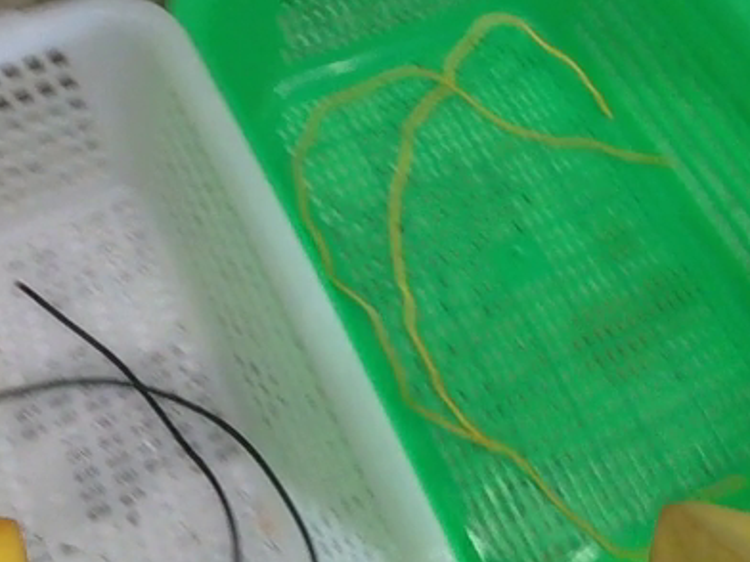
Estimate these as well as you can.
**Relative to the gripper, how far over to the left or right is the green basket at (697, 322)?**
right: 0.194 m

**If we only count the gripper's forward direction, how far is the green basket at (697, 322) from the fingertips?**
0.273 m

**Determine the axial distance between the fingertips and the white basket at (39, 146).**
0.288 m

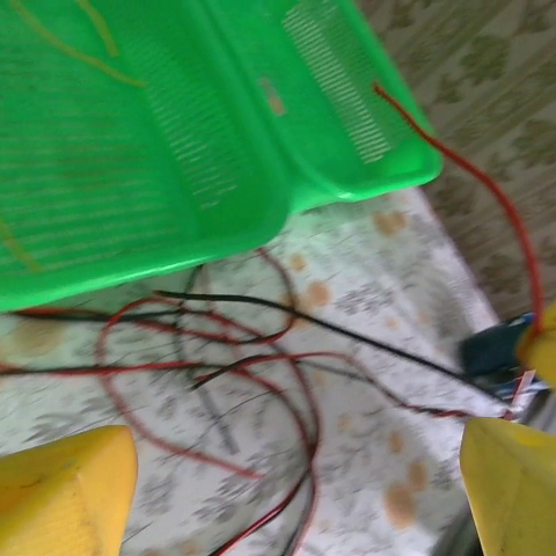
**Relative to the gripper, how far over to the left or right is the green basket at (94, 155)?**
left: 0.164 m

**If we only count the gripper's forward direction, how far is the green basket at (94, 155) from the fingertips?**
0.306 m

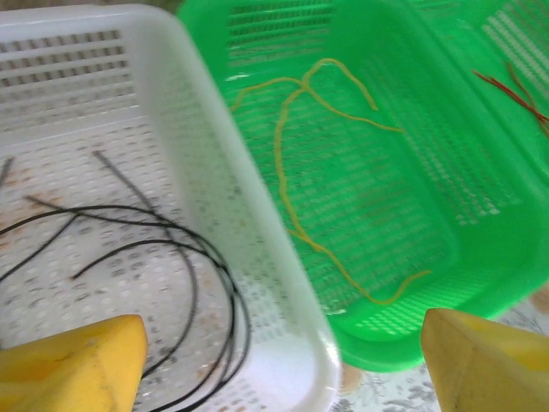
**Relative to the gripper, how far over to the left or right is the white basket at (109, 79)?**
left: 0.163 m

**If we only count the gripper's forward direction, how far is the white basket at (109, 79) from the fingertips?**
0.267 m

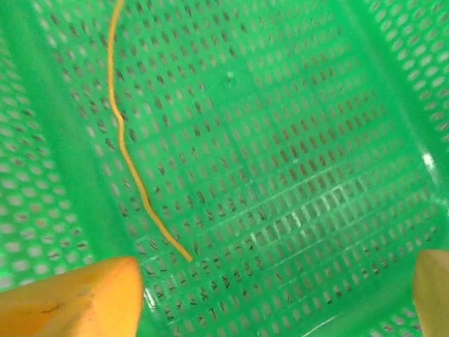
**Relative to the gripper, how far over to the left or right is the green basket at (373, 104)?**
right: 0.064 m

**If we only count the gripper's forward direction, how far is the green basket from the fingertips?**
0.170 m

